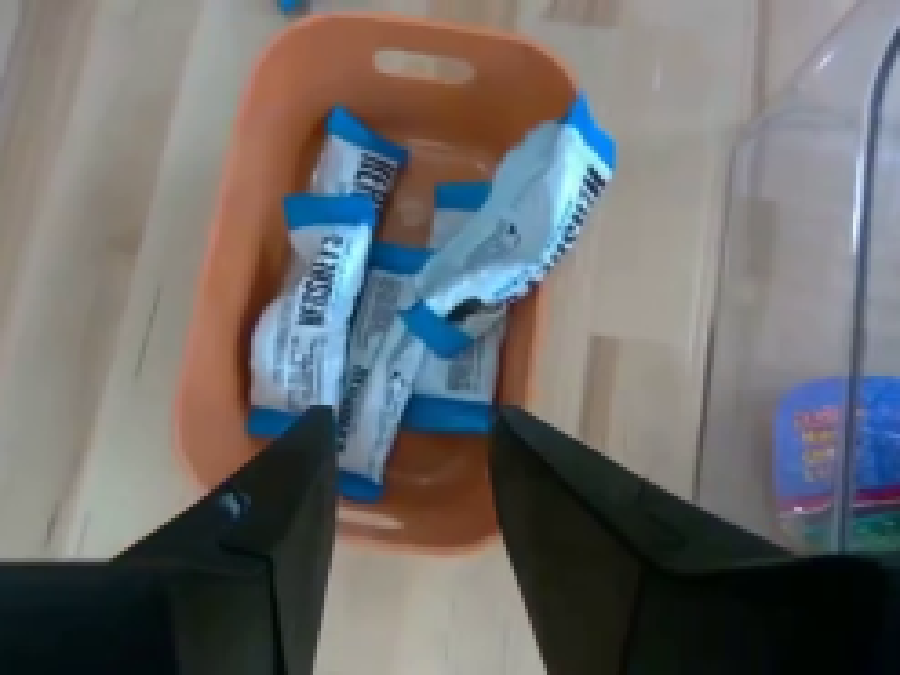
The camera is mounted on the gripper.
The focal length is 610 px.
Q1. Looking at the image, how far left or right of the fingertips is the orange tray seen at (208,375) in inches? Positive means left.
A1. 2.3

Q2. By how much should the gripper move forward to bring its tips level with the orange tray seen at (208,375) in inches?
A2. 2.8

